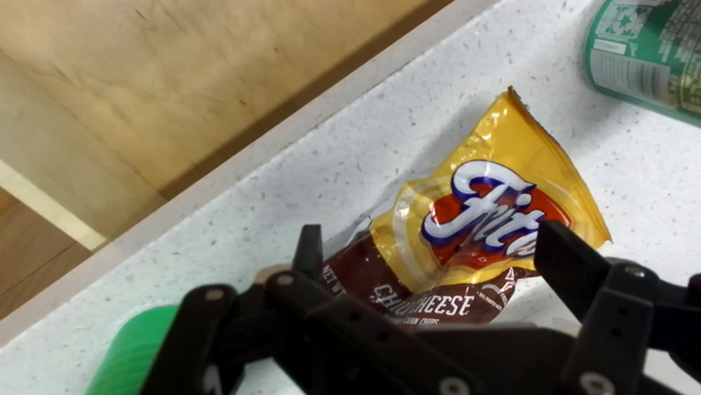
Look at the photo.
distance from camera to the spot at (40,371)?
0.206 meters.
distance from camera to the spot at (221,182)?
0.192 meters.
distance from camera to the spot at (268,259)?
0.205 meters.
